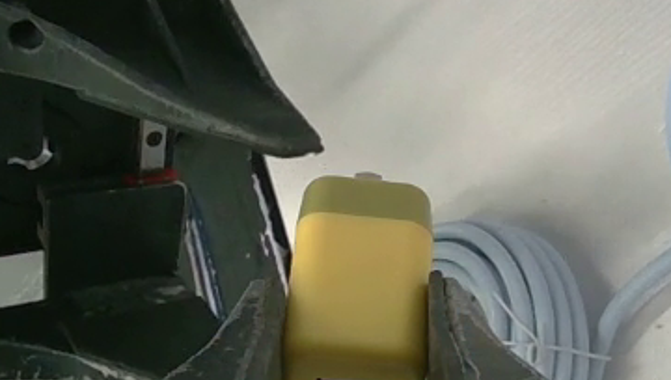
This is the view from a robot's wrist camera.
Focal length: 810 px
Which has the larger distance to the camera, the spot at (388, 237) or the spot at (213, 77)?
The spot at (213, 77) is more distant.
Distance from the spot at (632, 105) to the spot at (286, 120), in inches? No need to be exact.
Straight line: 6 inches.
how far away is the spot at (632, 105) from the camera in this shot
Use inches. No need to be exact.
About 12 inches.
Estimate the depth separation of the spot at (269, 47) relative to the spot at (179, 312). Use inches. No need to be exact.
Estimated 8 inches.
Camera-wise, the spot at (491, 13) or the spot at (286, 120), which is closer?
That's the spot at (286, 120).
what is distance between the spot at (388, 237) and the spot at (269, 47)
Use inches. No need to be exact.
Around 14 inches.
